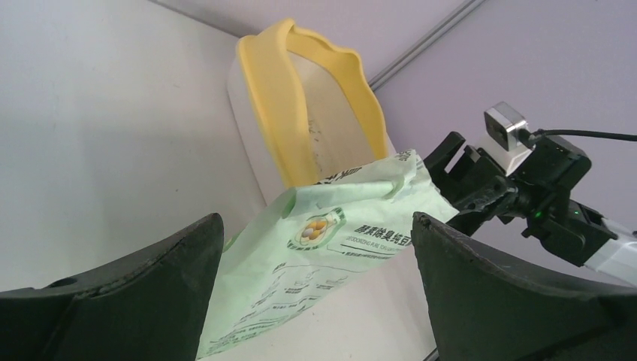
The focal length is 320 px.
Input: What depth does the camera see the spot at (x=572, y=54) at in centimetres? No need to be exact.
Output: 75
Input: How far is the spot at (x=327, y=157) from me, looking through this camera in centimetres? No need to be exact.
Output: 67
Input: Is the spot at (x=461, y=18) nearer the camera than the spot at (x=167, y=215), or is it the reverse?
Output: spot at (x=167, y=215)
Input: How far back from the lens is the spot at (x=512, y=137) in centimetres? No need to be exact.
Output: 35
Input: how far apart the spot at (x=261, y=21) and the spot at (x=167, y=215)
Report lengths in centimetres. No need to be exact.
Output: 49
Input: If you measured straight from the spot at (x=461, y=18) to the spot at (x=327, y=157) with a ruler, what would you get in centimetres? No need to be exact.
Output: 60
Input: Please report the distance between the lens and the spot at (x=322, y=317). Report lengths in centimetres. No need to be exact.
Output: 47
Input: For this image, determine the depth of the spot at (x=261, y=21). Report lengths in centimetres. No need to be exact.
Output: 68
